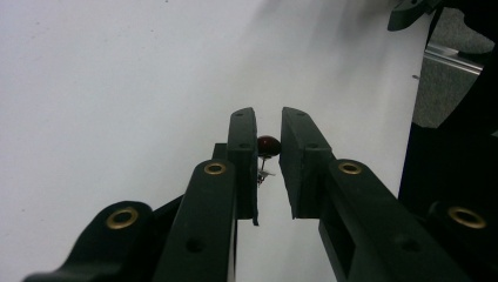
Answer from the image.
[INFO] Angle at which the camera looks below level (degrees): 66
